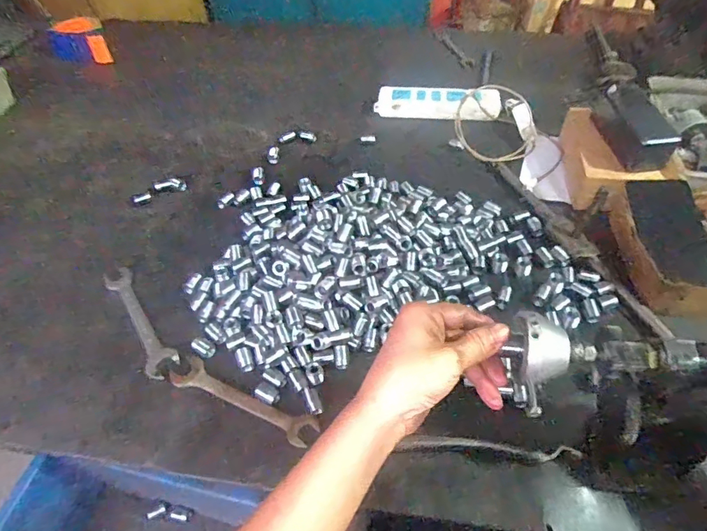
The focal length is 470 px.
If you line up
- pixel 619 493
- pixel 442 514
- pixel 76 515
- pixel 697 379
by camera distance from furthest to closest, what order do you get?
pixel 76 515
pixel 442 514
pixel 619 493
pixel 697 379

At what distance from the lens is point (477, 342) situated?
0.336m

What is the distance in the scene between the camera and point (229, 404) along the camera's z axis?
0.491 meters

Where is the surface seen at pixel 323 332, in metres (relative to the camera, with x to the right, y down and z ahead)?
(-0.034, 0.074, 0.522)

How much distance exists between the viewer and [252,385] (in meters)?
0.501

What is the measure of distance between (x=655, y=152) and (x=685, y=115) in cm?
14.9

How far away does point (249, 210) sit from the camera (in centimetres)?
68.1

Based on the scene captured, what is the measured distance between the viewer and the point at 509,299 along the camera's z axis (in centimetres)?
57.5

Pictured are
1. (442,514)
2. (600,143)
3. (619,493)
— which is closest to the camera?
(619,493)

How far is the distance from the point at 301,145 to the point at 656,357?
0.602 metres

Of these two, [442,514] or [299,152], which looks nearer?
[442,514]

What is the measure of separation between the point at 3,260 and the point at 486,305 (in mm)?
626

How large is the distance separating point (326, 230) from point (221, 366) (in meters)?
0.201

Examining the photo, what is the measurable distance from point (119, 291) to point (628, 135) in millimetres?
710

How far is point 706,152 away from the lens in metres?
0.693

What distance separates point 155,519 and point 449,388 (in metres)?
0.515

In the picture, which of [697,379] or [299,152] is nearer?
[697,379]

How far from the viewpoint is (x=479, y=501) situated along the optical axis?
0.537 meters

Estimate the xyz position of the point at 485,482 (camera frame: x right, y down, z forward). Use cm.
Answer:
(15.1, 24.8, 54.4)

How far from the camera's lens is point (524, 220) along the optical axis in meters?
0.656

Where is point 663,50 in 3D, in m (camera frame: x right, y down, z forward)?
(0.597, -0.414, 0.927)

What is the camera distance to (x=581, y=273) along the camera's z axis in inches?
23.21

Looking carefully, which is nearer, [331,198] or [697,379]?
[697,379]
